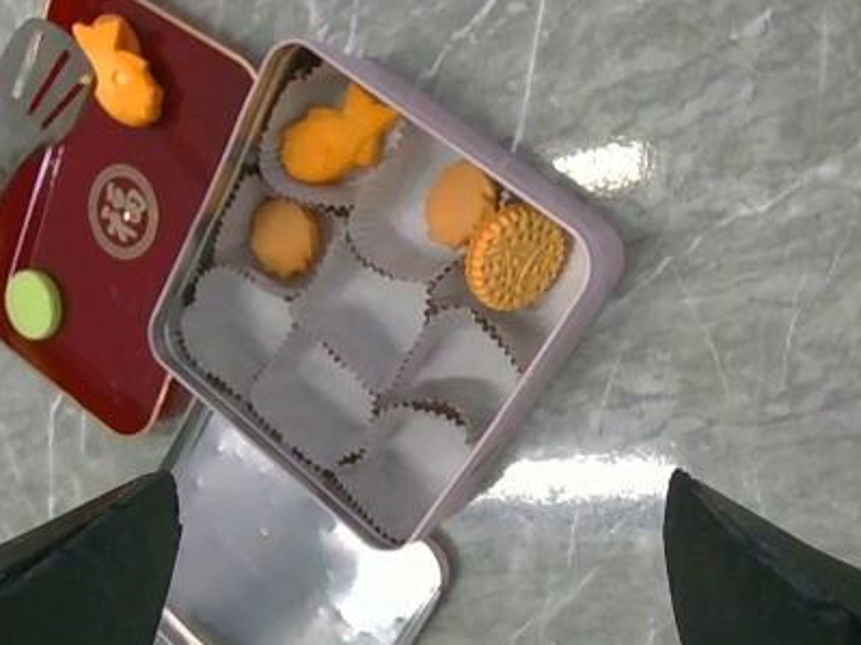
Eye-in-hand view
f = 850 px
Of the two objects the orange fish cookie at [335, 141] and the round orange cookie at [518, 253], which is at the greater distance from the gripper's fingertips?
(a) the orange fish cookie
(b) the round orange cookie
(a) the orange fish cookie
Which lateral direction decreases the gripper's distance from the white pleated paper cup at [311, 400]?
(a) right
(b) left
(b) left
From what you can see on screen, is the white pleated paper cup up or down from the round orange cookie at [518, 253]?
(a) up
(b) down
(b) down
